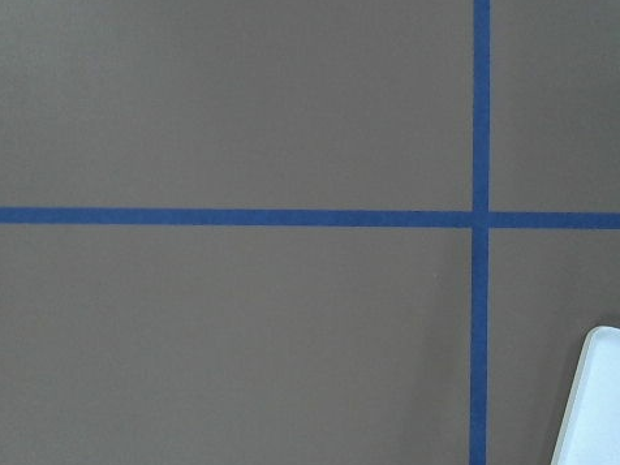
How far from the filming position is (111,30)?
373 millimetres

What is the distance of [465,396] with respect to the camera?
13.91 inches

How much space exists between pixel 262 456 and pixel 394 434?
79 mm

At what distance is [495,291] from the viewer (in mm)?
357

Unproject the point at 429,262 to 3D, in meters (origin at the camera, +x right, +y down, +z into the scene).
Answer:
(0.071, 0.018, 0.359)

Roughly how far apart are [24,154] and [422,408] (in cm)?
28.2

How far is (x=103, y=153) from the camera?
0.369m

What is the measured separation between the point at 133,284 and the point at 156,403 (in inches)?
2.83

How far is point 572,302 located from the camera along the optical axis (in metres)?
0.355

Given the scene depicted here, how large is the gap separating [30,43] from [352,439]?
305 millimetres

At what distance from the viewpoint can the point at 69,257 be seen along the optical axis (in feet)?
1.199

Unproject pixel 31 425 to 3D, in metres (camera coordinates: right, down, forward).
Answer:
(-0.166, 0.115, 0.360)

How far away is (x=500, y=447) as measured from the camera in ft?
1.152

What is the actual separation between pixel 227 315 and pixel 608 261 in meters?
0.230

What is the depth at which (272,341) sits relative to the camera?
1.178 ft

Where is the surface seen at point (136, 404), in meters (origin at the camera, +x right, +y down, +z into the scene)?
(-0.104, 0.103, 0.359)

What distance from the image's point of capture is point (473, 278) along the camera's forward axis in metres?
0.358

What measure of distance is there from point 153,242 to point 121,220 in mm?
23
